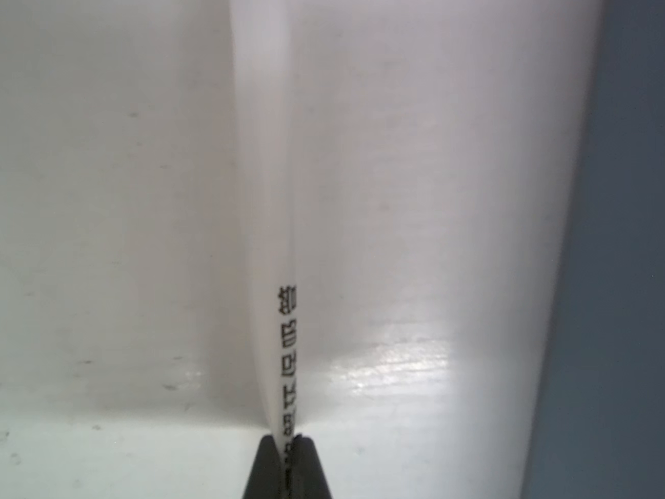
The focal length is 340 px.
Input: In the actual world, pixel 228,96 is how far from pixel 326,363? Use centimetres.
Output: Roughly 7 centimetres
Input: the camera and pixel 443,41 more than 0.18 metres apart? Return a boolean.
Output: False
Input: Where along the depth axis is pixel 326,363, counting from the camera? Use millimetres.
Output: Roughly 100 millimetres
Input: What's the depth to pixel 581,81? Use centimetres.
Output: Roughly 9 centimetres
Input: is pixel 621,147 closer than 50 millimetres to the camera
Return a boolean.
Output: False
